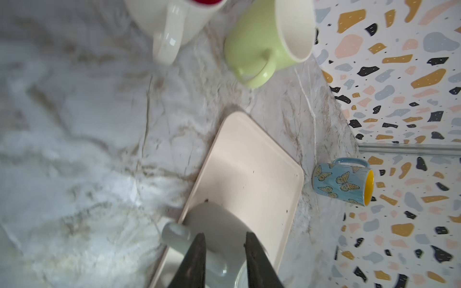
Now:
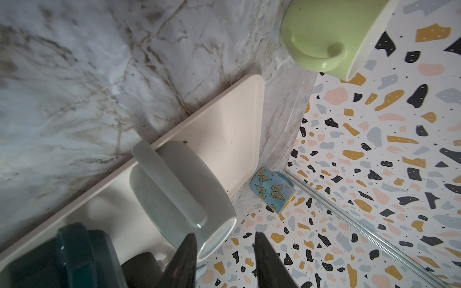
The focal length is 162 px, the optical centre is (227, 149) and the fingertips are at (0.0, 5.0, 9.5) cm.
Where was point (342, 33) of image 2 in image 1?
[263, 41]
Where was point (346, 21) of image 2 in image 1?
[258, 32]
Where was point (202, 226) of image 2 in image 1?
[226, 272]
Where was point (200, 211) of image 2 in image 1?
[219, 260]
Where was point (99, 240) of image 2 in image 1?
out of view
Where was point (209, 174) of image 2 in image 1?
[231, 219]
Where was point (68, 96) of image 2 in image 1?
[117, 224]
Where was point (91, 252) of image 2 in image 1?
out of view
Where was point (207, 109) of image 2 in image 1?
[205, 167]
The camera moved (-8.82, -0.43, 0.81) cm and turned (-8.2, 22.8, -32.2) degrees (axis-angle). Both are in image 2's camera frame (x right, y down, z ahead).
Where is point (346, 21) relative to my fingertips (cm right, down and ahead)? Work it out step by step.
In image 1: (258, 32)
Lens distortion: small
Corrected for the turn = (258, 32) rotated by (8.2, -22.8, 32.2) degrees = (263, 24)
Shift in x = 263 - 346 = -83 px
Pixels from centre = 263 - 227 = 36 px
Depth = (focal length * move right - pixels from centre * move ahead) / shift = (162 * (-8.82) - 36 * 0.81) / (-83) = (-1428.84 - 29.16) / (-83) = -1458 / (-83) = 17.6 cm
Right of the camera ~ 12.9 cm
Down from the camera ~ -13.0 cm
From the fingertips = (right, down, depth) - fingertips = (12.9, -13.0, 17.6) - (0.0, 5.0, 9.5) = (12.9, -18.0, 8.1) cm
Would the fingertips close on that exact spot? no
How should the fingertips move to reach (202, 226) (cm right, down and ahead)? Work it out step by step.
In image 1: (226, 272)
Lens distortion: small
Corrected for the turn = (226, 272) rotated by (8.2, -22.8, 32.2) degrees = (97, 218)
Shift in x = 97 - 202 = -105 px
Pixels from centre = 97 - 227 = -130 px
Depth = (focal length * move right - pixels from centre * move ahead) / shift = (162 * (-8.82) - (-130) * 0.81) / (-105) = (-1428.84 - (-105.3)) / (-105) = -1323.54 / (-105) = 12.6 cm
Right of the camera ~ -2.0 cm
Down from the camera ~ 5.6 cm
From the fingertips = (right, down, depth) - fingertips = (-2.0, 5.6, 12.6) - (0.0, 5.0, 9.5) = (-2.0, 0.6, 3.1) cm
Would the fingertips close on that exact spot? no
